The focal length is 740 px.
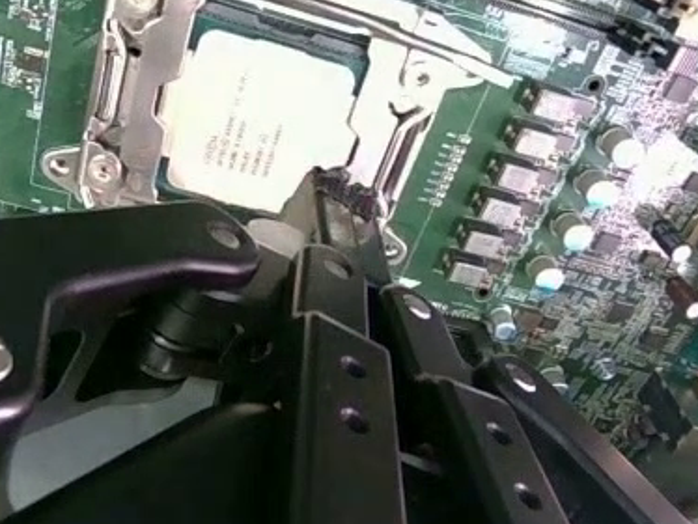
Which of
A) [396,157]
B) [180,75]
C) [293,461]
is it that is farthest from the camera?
[396,157]

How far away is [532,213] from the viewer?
0.693ft

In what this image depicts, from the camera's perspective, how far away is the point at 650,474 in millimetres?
261

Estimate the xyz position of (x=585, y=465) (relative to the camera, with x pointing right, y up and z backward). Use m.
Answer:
(0.034, -0.030, -0.112)

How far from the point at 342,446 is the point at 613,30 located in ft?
0.462

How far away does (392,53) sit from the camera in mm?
177

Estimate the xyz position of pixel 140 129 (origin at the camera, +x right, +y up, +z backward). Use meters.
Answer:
(-0.052, 0.033, -0.179)

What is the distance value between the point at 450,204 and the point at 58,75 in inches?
4.27

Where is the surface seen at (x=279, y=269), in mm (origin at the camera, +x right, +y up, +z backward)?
(-12, -1, -125)

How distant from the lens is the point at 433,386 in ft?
0.344

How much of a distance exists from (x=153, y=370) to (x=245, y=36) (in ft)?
0.306

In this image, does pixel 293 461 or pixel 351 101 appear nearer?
pixel 293 461

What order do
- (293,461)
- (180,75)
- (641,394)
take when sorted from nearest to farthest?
(293,461), (180,75), (641,394)

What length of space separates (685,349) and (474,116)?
4.30 inches

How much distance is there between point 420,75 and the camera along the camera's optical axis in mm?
182

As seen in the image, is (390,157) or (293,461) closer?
(293,461)

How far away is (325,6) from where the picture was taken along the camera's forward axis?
6.80 inches

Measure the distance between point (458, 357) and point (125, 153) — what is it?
0.105 m

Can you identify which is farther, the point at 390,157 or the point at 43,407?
the point at 390,157

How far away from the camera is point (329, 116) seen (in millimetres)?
182

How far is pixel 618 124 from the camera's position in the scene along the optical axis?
19.9 centimetres

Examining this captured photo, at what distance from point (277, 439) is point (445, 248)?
5.43 inches

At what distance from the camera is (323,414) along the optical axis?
8.3 cm
